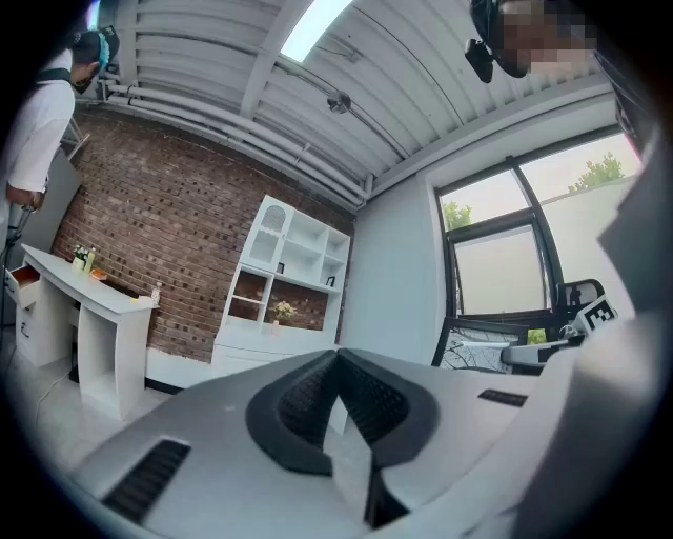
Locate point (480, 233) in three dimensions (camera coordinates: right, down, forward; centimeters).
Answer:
(136.6, -31.8, 116.4)

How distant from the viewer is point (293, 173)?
1.75 metres

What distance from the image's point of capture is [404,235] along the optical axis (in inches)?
61.32

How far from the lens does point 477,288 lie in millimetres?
1135

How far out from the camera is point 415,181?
1609mm

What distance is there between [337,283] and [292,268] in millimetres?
480

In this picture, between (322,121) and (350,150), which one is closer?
(322,121)

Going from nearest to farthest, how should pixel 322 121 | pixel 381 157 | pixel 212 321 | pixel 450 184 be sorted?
1. pixel 212 321
2. pixel 322 121
3. pixel 450 184
4. pixel 381 157

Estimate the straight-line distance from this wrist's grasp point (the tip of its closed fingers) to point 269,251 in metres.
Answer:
1.25

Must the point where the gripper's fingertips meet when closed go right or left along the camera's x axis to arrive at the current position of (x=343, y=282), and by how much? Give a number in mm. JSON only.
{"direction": "right", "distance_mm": 79}

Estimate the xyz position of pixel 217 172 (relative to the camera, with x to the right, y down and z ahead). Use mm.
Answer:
(-1219, -984, 1271)

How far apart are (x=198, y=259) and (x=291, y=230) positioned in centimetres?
93.6

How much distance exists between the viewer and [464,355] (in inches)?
8.45

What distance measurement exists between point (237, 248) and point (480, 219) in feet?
7.79

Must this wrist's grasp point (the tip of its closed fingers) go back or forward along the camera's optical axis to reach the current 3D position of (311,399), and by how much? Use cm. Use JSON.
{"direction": "back", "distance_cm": 4.0}

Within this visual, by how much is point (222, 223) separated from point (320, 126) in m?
1.47

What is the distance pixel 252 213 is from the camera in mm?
1469

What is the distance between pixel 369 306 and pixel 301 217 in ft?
3.81

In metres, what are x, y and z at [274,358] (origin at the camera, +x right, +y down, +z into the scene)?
(-0.339, 0.521, 0.795)

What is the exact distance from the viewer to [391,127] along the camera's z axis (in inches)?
52.53

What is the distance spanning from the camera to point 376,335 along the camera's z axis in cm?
145.0

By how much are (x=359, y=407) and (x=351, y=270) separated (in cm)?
201.5

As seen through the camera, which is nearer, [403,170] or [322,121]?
[322,121]

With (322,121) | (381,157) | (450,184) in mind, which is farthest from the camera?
(381,157)

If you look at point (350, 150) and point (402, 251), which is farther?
point (350, 150)

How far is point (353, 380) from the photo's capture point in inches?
3.30

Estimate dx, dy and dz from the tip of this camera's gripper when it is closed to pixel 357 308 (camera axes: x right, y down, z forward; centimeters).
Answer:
(24.8, 43.3, 167.1)
